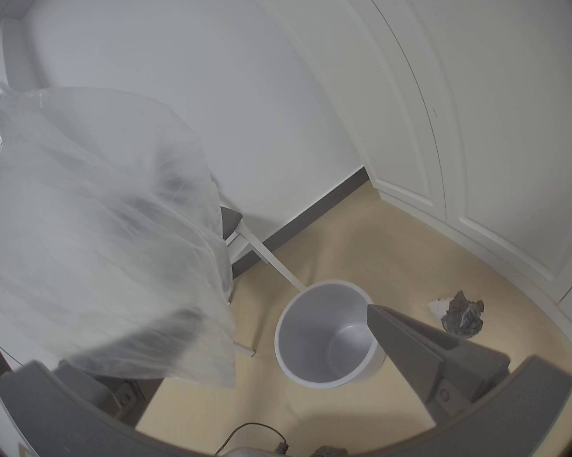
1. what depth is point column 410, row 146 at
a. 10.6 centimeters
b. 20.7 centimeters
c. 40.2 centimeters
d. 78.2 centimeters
c
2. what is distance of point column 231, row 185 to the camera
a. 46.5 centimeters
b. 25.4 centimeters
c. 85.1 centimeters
c
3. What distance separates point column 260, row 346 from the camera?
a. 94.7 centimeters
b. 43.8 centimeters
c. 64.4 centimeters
c
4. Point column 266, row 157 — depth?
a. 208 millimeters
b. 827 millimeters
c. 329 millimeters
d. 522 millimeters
b
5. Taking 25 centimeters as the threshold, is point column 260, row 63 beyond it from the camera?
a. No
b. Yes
b
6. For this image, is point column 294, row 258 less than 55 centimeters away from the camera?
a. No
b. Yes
a
